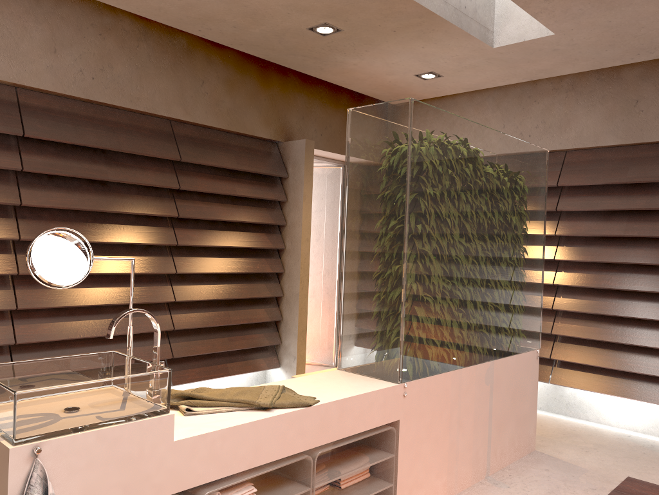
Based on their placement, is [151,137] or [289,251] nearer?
[151,137]

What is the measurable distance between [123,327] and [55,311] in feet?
1.36

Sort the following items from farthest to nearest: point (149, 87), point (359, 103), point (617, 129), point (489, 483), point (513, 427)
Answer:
point (359, 103), point (617, 129), point (149, 87), point (513, 427), point (489, 483)

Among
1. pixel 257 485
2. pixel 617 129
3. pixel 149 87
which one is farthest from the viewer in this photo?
pixel 617 129

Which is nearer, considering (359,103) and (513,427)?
(513,427)

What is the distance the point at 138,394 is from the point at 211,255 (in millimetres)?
2623

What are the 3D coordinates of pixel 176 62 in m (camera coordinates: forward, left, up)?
(3.86, 1.04, 1.25)

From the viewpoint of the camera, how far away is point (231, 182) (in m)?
4.20

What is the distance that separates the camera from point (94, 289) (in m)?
3.47

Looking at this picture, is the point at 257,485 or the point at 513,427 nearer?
the point at 257,485

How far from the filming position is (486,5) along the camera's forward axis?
361 centimetres

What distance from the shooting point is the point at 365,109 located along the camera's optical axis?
8.37 feet

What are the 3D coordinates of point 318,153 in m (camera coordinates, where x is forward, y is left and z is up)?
(5.11, 0.10, 0.84)

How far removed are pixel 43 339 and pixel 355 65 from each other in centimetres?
275

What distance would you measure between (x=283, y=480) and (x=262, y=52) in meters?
2.91

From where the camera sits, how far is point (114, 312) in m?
3.59

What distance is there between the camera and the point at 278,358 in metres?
4.57

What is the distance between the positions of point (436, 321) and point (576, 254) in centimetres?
220

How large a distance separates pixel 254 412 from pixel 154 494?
0.43m

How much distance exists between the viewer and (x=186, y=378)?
393 centimetres

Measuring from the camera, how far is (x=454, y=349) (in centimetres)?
270

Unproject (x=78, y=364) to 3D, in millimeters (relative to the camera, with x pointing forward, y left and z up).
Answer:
(1742, 765, -357)

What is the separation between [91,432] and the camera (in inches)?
56.3
